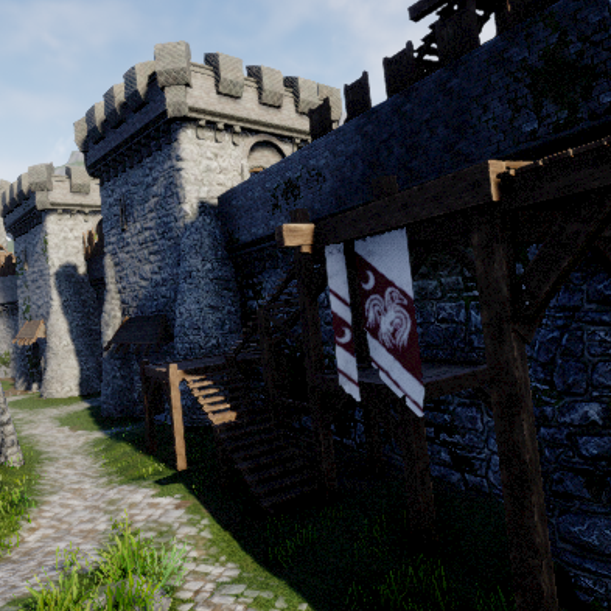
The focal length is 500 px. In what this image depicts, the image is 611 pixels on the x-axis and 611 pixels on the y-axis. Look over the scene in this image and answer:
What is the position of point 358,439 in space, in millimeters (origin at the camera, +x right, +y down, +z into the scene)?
(1680, 4294, 16652)

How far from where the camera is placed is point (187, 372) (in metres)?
15.4

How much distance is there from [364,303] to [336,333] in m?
0.70

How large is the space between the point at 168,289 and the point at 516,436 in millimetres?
20130

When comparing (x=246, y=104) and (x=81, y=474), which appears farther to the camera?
(x=246, y=104)

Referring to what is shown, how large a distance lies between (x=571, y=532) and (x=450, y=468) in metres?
7.08

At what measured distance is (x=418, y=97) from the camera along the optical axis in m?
12.4

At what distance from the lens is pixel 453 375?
1029cm

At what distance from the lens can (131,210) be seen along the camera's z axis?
2572cm

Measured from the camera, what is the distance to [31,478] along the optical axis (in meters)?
15.4

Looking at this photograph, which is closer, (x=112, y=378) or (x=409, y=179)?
(x=409, y=179)

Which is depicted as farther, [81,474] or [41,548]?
[81,474]

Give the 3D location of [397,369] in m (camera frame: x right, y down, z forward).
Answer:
(1.35, 0.92, 7.59)

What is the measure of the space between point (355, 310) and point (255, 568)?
6527 millimetres

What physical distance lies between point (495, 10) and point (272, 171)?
871cm

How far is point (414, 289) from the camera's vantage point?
45.8 ft

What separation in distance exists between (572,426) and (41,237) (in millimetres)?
39164

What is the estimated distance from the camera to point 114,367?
27409mm

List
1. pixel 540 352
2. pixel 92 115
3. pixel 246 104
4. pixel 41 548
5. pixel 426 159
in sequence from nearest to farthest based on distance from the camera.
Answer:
pixel 540 352
pixel 41 548
pixel 426 159
pixel 246 104
pixel 92 115

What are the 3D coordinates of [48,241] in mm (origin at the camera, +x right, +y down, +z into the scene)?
(-19262, -4877, 36090)

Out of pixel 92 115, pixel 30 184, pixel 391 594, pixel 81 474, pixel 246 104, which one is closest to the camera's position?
pixel 391 594

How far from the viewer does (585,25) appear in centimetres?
911

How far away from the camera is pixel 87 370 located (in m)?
36.9
